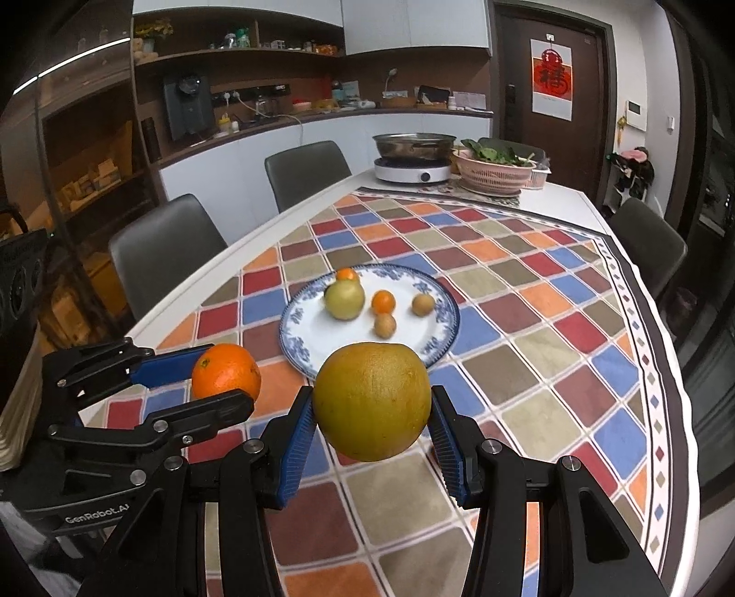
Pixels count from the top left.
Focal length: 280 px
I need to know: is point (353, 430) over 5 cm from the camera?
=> yep
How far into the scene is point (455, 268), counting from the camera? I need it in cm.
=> 43.0 cm, roughly.
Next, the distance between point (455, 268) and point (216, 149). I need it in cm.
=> They're about 105.9 cm apart.
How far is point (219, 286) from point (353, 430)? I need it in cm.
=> Somewhere around 44.6 cm.
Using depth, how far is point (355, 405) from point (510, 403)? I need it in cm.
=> It comes to 21.7 cm.
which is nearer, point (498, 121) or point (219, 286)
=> I'd say point (219, 286).
